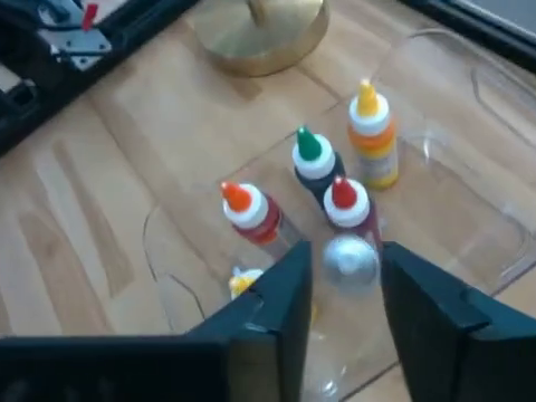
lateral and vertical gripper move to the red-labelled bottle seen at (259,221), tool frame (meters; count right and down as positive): (-0.050, +0.042)
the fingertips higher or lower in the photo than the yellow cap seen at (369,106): lower
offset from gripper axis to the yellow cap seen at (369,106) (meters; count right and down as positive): (+0.023, -0.029)
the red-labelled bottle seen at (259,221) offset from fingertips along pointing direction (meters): 0.125
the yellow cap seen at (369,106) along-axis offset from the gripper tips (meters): 0.155
